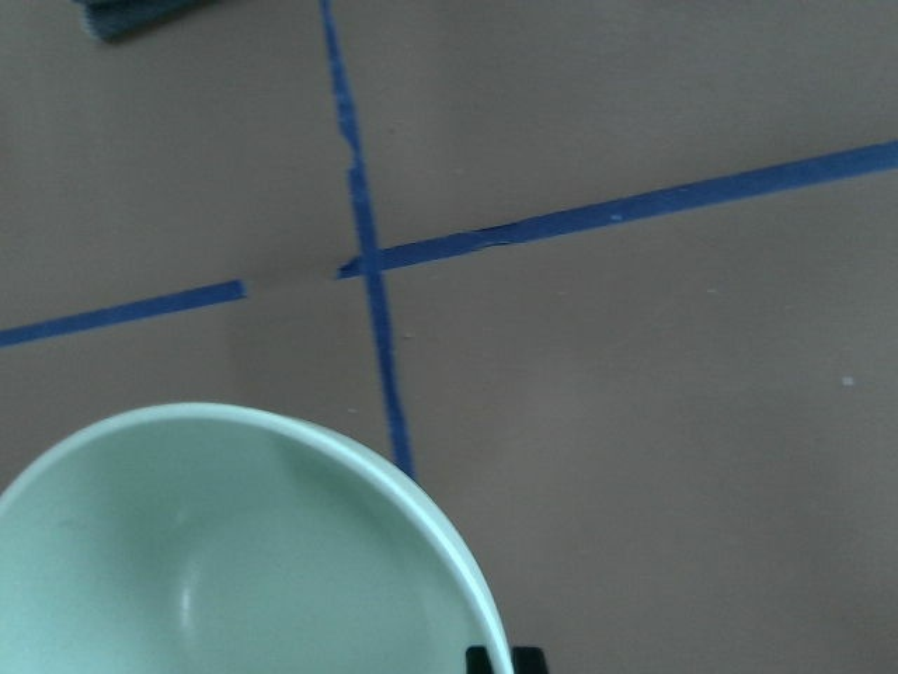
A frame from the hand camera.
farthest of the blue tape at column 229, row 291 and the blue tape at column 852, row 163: the blue tape at column 229, row 291
